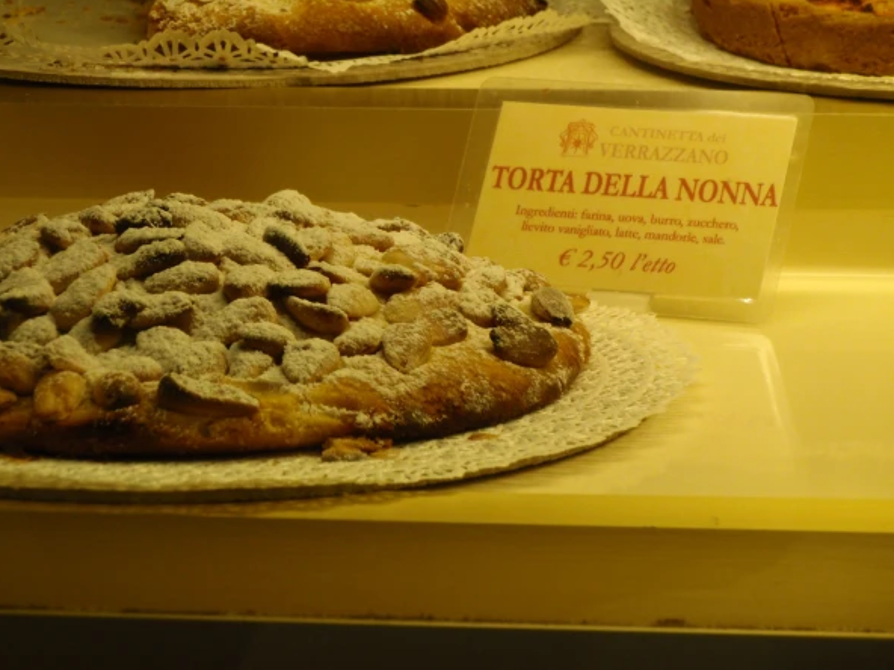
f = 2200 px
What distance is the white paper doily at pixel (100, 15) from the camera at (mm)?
954
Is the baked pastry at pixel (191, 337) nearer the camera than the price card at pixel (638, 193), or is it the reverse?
baked pastry
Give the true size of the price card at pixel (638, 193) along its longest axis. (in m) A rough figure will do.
0.11
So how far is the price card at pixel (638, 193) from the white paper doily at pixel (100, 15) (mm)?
294
